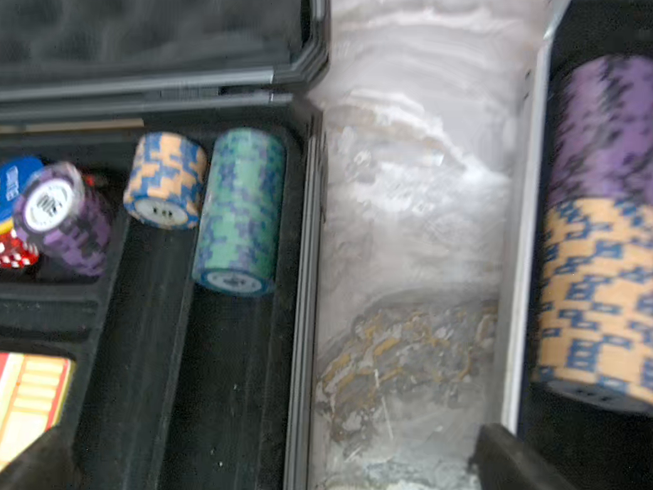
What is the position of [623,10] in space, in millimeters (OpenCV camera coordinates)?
(137, -103, 207)

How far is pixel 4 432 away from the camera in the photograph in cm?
18.0

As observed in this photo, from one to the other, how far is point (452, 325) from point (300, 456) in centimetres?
9.4

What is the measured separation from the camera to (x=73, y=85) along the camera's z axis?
235 millimetres

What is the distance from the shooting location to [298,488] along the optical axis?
15.9 centimetres

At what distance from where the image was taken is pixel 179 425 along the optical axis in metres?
0.19

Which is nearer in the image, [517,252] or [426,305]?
[517,252]

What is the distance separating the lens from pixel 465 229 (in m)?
0.23

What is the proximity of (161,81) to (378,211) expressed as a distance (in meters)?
0.14

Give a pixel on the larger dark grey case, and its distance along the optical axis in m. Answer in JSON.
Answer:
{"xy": [288, 296], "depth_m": 0.187}

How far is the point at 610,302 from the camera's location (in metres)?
0.16

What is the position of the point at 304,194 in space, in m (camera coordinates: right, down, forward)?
(-0.012, -0.023, 0.203)

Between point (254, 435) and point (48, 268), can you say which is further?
point (48, 268)

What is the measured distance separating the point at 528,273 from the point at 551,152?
0.06 metres

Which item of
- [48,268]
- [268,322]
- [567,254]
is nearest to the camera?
[567,254]

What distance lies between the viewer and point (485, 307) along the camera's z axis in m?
0.21

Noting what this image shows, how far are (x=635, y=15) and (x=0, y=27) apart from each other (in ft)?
1.20

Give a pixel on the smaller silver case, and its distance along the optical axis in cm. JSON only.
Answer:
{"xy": [523, 230], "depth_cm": 19.1}

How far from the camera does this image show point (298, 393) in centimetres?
17.0
